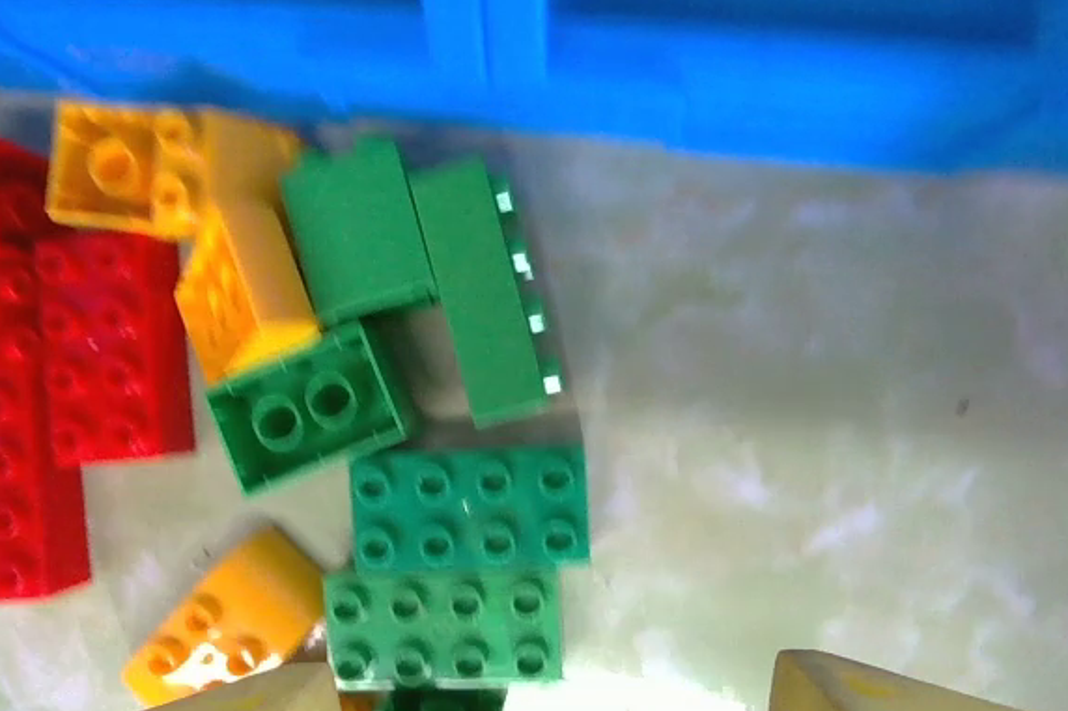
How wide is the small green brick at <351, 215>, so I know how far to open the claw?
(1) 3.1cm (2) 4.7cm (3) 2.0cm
1
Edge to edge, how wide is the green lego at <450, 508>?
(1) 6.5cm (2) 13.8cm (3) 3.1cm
3
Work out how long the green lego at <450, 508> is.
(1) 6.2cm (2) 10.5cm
1
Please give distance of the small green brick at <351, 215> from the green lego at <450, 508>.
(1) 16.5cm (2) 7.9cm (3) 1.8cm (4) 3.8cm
2
